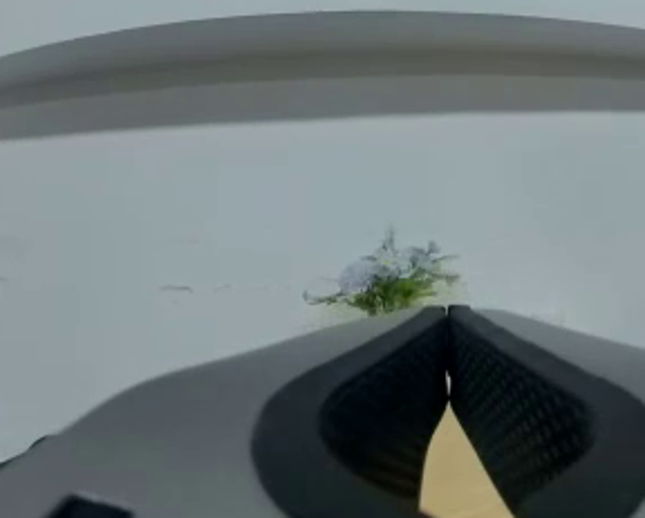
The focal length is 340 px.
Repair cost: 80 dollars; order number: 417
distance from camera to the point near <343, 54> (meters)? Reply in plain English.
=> Maybe 0.666 metres.
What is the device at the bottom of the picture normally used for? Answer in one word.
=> Grasping
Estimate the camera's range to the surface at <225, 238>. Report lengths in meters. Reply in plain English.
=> Roughly 0.730 metres.
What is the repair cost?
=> 80 dollars
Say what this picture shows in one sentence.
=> A gripper with dark textured fingers is in front of a pale surface that has a green leafy, flower-like patch on it.
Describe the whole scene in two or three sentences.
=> A grey gripper with two black, textured fingers fills the bottom of the view, and a tan patch shows between the fingers. Beyond it is a smooth, pale surface with a green leafy and whitish flower-like patch. A curved grey band runs across the top.
